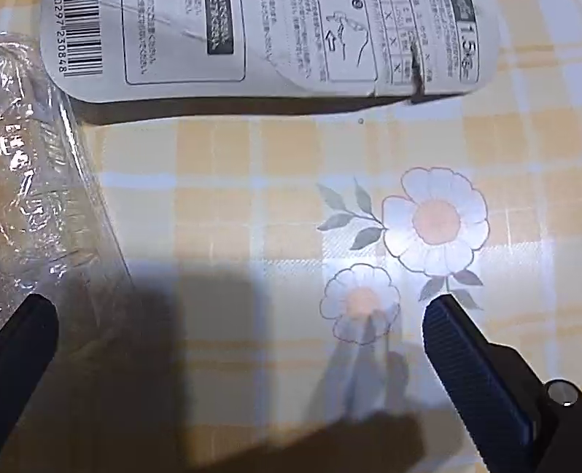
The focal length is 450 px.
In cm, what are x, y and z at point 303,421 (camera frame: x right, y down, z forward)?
(0.5, 6.2, 14.1)

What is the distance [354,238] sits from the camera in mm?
152

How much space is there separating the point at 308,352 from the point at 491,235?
0.075 m

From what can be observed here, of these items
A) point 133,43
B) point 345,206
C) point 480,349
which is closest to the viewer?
point 480,349

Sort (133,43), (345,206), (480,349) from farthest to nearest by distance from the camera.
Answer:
(345,206), (133,43), (480,349)

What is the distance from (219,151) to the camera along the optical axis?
0.491ft

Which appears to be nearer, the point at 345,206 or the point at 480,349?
the point at 480,349

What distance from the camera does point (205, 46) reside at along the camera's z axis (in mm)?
132

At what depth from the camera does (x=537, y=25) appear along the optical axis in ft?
0.505

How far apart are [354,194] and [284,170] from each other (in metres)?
0.025

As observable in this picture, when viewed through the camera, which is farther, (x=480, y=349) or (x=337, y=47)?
(x=337, y=47)

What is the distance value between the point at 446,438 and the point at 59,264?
14.6 cm

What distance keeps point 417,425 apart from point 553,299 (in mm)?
65

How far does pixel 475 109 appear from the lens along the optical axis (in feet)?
0.512

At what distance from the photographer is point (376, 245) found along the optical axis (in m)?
0.152

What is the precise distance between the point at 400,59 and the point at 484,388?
0.113 metres

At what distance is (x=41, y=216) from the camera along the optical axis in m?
0.132

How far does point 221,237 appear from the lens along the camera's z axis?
0.478 feet

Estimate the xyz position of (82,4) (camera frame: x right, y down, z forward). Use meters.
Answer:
(-0.065, -0.072, 0.117)

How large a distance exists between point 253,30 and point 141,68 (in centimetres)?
3.9

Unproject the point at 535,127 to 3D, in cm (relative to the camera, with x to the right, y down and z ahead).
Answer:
(9.5, -3.7, 15.0)

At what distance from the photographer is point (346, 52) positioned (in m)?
0.144

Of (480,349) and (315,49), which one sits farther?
(315,49)
